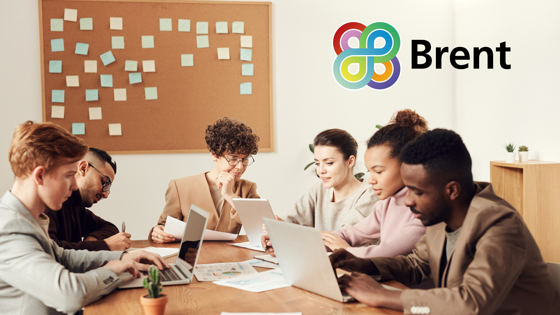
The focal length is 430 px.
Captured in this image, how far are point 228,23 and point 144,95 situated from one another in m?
0.94

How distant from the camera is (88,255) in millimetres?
1464

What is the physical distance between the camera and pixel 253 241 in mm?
1914

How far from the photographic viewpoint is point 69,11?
344cm

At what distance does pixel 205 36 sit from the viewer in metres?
3.62

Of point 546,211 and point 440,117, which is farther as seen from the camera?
point 440,117

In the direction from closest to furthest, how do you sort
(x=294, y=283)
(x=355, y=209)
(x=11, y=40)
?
(x=294, y=283), (x=355, y=209), (x=11, y=40)

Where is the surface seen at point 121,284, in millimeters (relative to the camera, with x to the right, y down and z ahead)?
(-487, 391, 1315)

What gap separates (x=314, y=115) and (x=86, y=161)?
2.19 metres

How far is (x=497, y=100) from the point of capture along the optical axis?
3.46 m

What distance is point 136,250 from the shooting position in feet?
6.01

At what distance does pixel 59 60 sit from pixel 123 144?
0.84 meters

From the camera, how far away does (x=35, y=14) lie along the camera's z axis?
3.42 m

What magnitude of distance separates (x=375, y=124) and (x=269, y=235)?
2.77m

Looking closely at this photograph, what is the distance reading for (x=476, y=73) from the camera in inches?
146

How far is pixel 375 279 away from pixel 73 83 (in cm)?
308

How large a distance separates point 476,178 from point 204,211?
10.4 ft

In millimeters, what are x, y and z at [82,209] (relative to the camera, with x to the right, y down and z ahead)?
(-1024, 270, 2214)

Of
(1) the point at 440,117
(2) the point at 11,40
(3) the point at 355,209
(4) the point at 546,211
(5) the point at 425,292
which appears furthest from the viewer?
(1) the point at 440,117

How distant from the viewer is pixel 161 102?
360 centimetres

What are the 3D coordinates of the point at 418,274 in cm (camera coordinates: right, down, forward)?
(45, 38, 137)

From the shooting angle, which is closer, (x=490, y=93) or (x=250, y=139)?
(x=250, y=139)

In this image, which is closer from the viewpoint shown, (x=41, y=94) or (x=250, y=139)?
(x=250, y=139)
